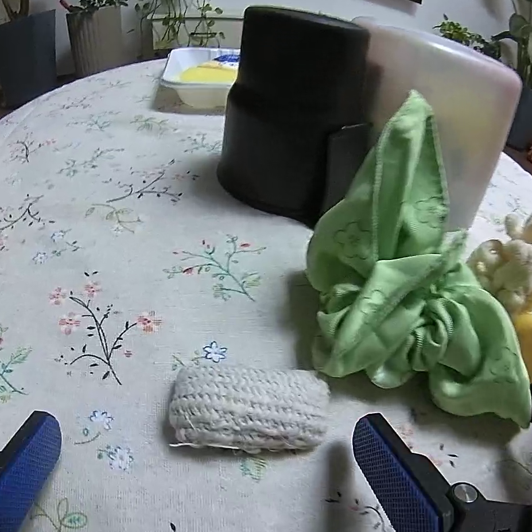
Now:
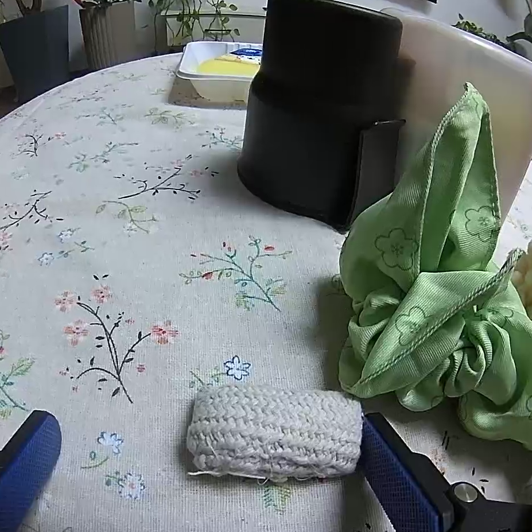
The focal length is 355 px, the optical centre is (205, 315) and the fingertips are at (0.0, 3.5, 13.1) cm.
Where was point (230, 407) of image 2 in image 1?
[205, 385]
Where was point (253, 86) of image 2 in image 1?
[230, 95]
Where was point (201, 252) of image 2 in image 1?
[183, 249]
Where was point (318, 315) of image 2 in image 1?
[290, 304]
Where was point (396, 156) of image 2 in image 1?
[364, 157]
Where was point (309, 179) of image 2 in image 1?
[282, 181]
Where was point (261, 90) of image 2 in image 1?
[237, 99]
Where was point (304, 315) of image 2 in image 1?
[277, 304]
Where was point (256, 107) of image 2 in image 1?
[233, 114]
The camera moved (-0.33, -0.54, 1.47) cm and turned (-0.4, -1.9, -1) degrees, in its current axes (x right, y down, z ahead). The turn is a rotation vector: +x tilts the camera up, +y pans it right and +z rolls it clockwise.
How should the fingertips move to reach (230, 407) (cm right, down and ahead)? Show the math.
Match in image 1: (205, 385)
Lens distortion: too large to triangulate
Depth by eye ~ 9.8 cm
Right of the camera = (x - centre x) * depth / focal length = (230 - 205) * 9.8 / 355 = 0.7 cm
Down from the camera = (y - centre y) * depth / focal length = (407 - 315) * 9.8 / 355 = 2.5 cm
From the fingertips = (right, down, depth) - fingertips = (0.7, 2.5, 9.8) - (0.0, 3.5, 13.1) = (0.7, -1.0, -3.3) cm
Would closing now pinch that exact spot? maybe
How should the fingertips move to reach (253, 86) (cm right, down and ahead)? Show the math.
Match in image 1: (230, 95)
Lens distortion: too large to triangulate
Depth by eye ~ 16.0 cm
Right of the camera ~ 2.5 cm
Down from the camera ~ -12.2 cm
From the fingertips = (right, down, depth) - fingertips = (2.5, -12.2, 16.0) - (0.0, 3.5, 13.1) = (2.5, -15.7, 2.9) cm
Would closing now pinch that exact spot? no
